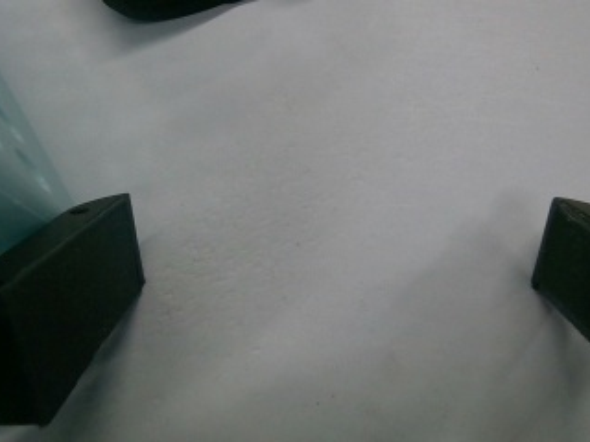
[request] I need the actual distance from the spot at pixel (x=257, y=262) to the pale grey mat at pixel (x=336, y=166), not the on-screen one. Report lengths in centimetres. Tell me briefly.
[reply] Just about 3.4 centimetres.
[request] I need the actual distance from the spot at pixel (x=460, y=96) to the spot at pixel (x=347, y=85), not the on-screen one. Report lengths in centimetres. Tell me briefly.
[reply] Just about 3.4 centimetres.
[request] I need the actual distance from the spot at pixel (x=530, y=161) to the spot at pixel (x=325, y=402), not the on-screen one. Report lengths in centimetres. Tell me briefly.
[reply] Just about 8.4 centimetres.
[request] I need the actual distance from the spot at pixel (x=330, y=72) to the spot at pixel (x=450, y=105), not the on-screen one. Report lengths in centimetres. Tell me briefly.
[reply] Just about 3.7 centimetres.
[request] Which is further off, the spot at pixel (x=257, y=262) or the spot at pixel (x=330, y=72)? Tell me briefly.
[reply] It would be the spot at pixel (x=330, y=72).
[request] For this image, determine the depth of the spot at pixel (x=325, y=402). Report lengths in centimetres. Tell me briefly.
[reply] Looks like 8.6 centimetres.
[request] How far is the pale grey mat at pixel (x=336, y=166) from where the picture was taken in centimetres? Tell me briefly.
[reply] Approximately 10.8 centimetres.
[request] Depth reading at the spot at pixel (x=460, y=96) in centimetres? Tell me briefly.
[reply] Roughly 11.7 centimetres from the viewpoint.
